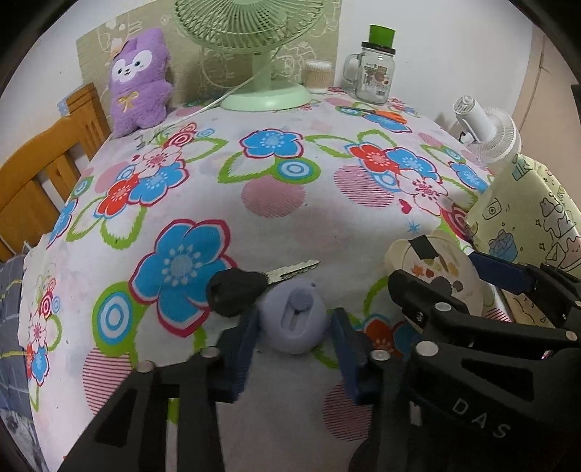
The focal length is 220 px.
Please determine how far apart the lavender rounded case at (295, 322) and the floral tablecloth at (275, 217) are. 8.6 centimetres
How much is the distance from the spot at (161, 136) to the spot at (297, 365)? 35.7 centimetres
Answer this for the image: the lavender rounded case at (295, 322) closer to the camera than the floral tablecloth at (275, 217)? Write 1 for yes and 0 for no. 1
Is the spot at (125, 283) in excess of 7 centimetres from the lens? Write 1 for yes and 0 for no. 1
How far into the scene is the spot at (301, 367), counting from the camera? 11.1 centimetres
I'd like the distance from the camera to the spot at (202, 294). 13.2 centimetres
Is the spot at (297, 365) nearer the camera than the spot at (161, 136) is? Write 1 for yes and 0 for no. 1
